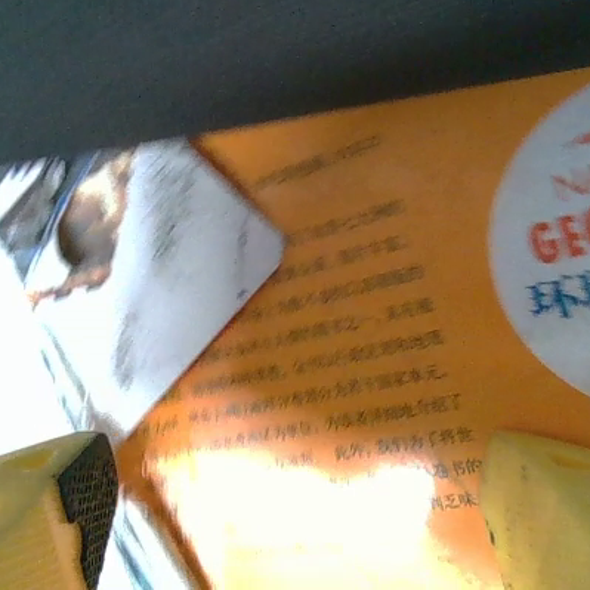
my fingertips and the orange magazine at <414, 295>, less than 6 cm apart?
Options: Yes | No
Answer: Yes
